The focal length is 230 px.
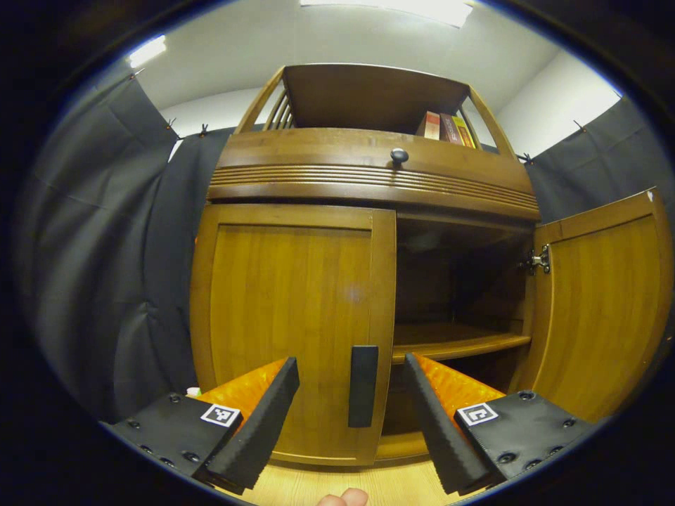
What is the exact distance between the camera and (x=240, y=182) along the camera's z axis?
30.0 cm

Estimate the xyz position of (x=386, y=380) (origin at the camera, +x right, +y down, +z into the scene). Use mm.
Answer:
(64, 195, 253)

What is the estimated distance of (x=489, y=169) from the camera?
30.7cm

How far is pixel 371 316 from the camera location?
0.891ft

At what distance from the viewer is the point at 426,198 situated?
0.294 metres

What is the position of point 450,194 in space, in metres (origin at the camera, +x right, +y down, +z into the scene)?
(0.168, -0.101, 0.296)

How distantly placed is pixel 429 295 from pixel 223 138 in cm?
129.4

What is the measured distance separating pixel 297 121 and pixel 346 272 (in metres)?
0.790

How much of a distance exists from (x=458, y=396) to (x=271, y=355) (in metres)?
0.245

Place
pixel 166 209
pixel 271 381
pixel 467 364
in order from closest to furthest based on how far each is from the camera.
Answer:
1. pixel 271 381
2. pixel 467 364
3. pixel 166 209

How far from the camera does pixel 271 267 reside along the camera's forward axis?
0.281 metres

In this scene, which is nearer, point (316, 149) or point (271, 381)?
point (271, 381)

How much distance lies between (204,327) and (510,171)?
588 millimetres

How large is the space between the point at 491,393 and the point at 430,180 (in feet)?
1.033

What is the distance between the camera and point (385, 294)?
27.7cm

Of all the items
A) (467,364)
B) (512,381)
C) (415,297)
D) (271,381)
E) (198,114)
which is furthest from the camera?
(198,114)

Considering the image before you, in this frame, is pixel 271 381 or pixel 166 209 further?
pixel 166 209

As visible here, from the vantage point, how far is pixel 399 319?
24.15 inches

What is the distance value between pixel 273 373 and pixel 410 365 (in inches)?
3.59

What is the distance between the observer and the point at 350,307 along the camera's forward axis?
0.274m

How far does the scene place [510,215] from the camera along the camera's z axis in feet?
0.934

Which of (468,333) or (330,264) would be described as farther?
(468,333)

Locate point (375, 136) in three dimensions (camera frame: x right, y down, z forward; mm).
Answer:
(60, -219, 323)
